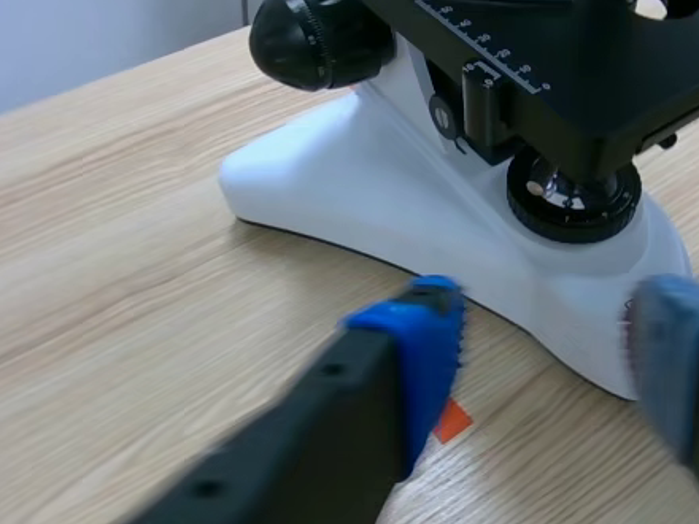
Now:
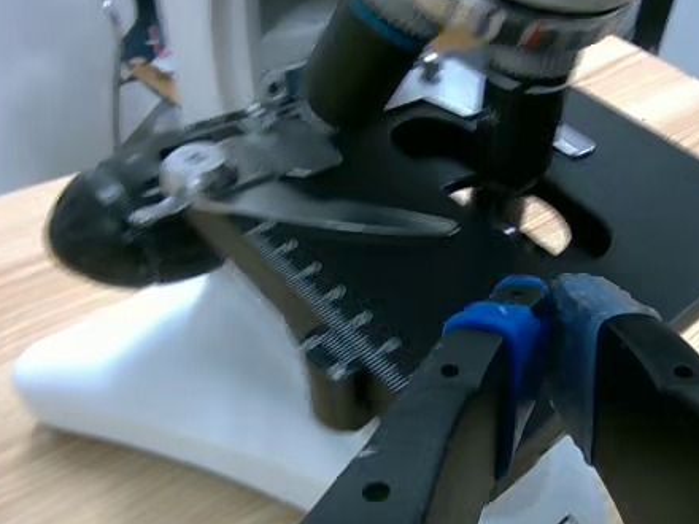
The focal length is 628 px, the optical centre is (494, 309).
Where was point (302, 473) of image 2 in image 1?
[447, 247]
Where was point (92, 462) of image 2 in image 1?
[278, 249]
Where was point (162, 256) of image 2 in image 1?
[335, 58]
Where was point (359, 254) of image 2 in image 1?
[499, 13]
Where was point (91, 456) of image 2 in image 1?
[276, 245]
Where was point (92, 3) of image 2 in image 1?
out of view
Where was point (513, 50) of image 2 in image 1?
out of view
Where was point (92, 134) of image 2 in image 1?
[225, 19]
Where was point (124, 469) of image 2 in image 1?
[301, 255]
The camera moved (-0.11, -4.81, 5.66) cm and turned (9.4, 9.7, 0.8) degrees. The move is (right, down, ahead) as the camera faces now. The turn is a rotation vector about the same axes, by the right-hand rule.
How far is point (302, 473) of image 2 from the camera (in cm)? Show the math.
Same point in image 1: (447, 247)
Lens distortion: small
Without the rotation = (447, 247) rotated by (-9.4, -9.7, -0.8) degrees = (338, 352)
Parallax in y = 352 − 473 = -121 px
Pixels from centre = 352 − 309 = 43 px
Depth = (focal length × move down − pixels from centre × move ahead) / parallax = (628 × (-4.81) − 43 × 5.66) / (-121) = (-3020.68 − 243.38) / (-121) = -3264.06 / (-121) = 27.0 cm
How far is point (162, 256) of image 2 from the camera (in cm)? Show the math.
Same point in image 1: (335, 58)
Lens distortion: small
Without the rotation = (335, 58) rotated by (-9.4, -9.7, -0.8) degrees = (224, 163)
Parallax in y = 163 − 256 = -93 px
Pixels from centre = 163 − 309 = -146 px
Depth = (focal length × move down − pixels from centre × move ahead) / parallax = (628 × (-4.81) − (-146) × 5.66) / (-93) = (-3020.68 − (-826.36)) / (-93) = -2194.32 / (-93) = 23.6 cm
